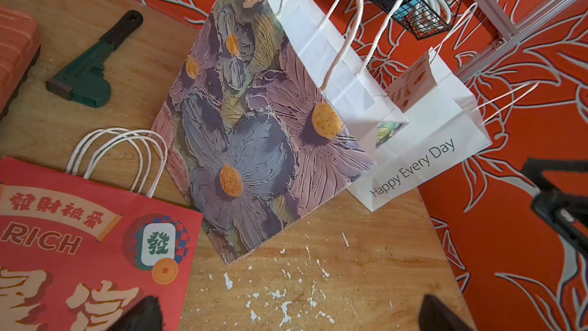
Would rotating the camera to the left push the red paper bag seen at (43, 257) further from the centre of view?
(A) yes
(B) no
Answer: B
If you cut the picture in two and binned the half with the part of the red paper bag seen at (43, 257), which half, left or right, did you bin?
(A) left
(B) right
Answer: A
